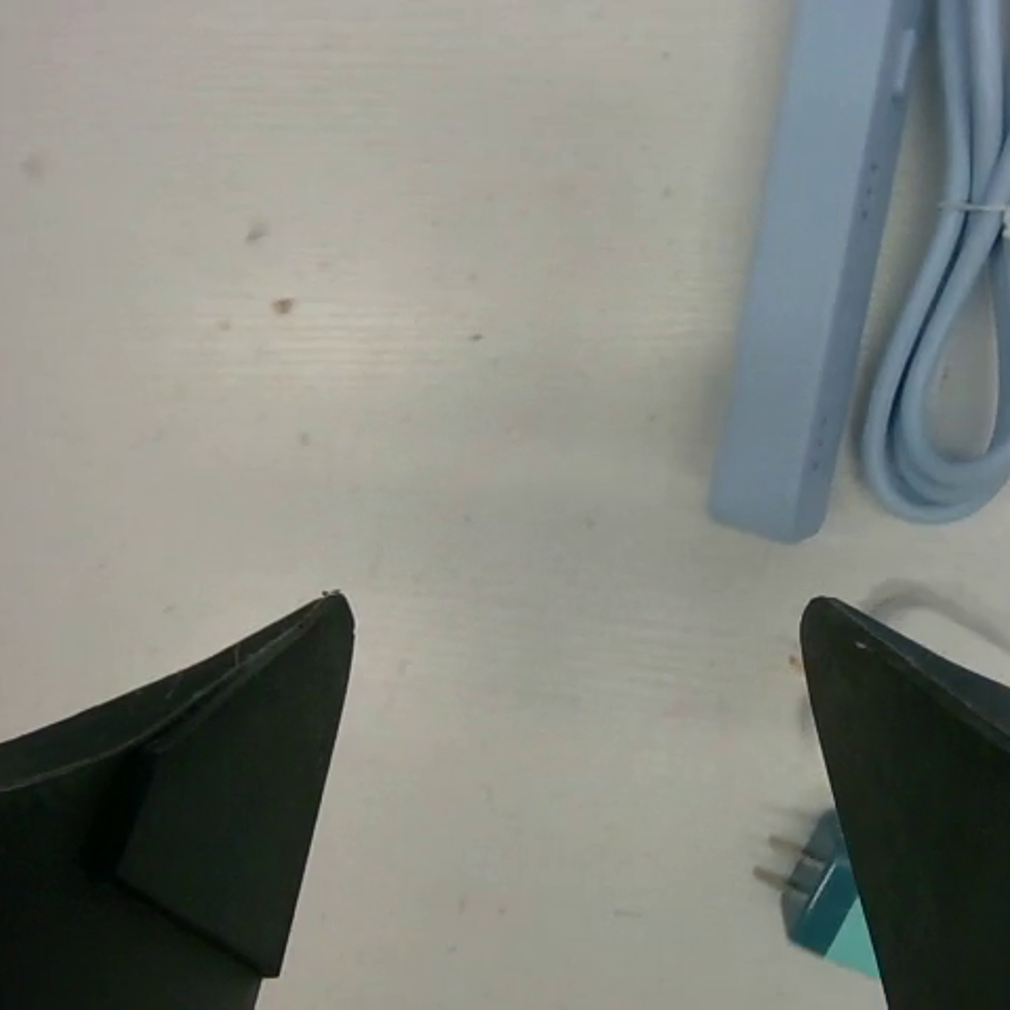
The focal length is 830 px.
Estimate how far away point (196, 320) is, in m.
0.30
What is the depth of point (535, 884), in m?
0.31
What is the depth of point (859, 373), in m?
0.27
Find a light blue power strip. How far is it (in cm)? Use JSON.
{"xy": [853, 47], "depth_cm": 22.6}
